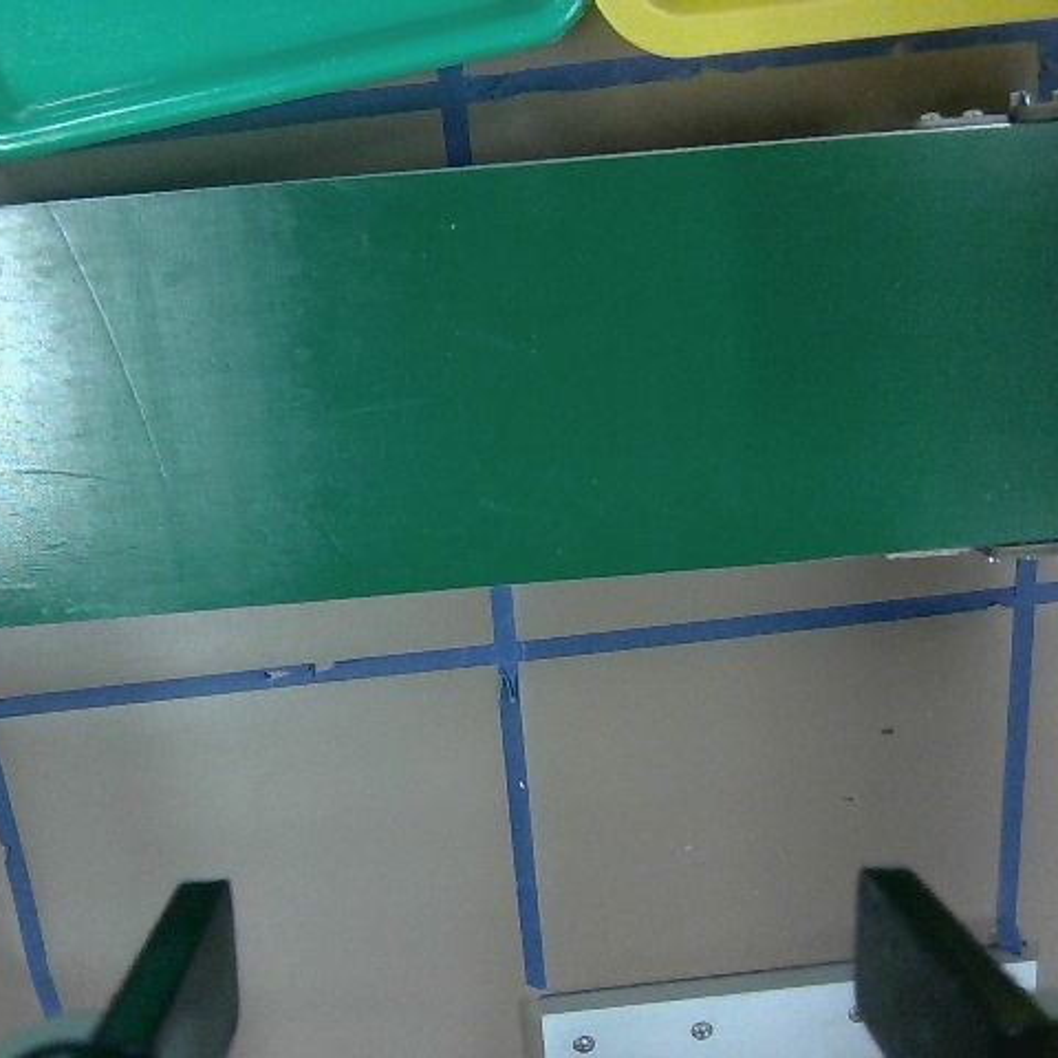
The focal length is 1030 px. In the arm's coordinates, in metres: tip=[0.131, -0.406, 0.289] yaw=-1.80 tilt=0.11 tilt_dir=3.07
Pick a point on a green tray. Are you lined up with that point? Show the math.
Green tray: at (25, 78)
Where the gripper would land: (485, 555)
Offset right in the image ≈ -0.172 m
Offset up in the image ≈ 0.179 m
Image right, in the arm's axes = (cos(yaw), sin(yaw)) = (cos(-1.80), sin(-1.80)) = (-0.227, -0.974)
Image up, in the arm's axes = (-sin(yaw), cos(yaw)) = (0.974, -0.227)
Move = offset right × image right + offset up × image up = -0.172 × (-0.227, -0.974) + 0.179 × (0.974, -0.227) = (0.213, 0.127) m
Goal = tip + move = (0.131, -0.406) + (0.213, 0.127) = (0.344, -0.279) m
Distance to move = √(0.213² + 0.127²) = 0.248 m
Lined up (within 0.02 m)? 0.248 ≥ 0.02, so no
